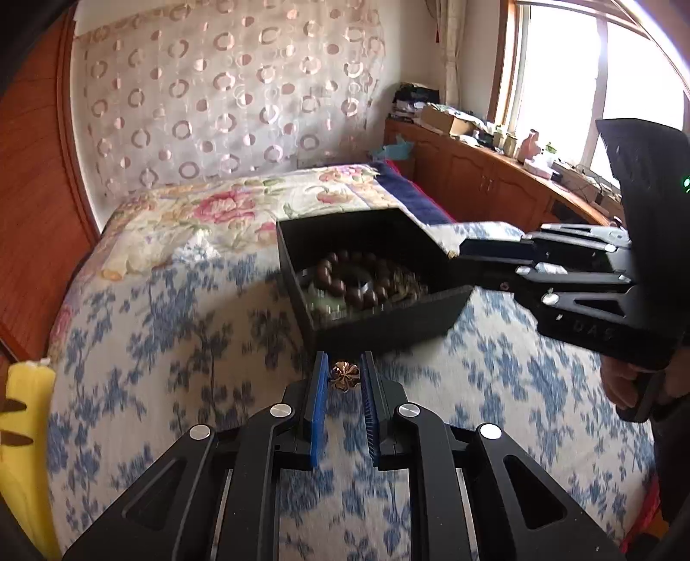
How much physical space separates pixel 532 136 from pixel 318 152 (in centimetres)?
155.6

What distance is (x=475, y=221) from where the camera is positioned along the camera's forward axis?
143.7 cm

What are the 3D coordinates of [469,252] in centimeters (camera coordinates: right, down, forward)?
(8.2, -2.7, 15.9)

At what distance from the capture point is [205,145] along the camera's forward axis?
58.94 inches

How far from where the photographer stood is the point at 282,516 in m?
0.11

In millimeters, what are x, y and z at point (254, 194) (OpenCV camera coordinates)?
(-391, -430, 1053)

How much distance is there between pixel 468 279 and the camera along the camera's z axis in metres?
0.14

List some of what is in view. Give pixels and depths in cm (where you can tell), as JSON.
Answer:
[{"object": "blue floral cover", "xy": [173, 345], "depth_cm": 19.0}, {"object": "cluttered wooden cabinet", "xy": [487, 177], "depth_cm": 124.1}, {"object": "brown bead bracelet", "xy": [345, 281]}, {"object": "small gold flower-shaped jewel", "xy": [344, 376], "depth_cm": 12.5}, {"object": "black box", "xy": [380, 328], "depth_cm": 17.2}]

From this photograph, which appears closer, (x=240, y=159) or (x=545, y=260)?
(x=545, y=260)

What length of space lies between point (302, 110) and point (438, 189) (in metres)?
1.15

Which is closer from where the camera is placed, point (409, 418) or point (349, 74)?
point (409, 418)

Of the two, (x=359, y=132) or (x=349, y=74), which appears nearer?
(x=349, y=74)

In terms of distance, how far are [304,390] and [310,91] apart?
2096 mm

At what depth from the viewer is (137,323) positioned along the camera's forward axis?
20.1 cm

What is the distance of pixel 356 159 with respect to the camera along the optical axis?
2014 mm

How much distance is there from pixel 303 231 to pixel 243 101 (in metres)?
1.85

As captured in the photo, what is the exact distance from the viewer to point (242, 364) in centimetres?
18.7

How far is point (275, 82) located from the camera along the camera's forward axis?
138.0 centimetres
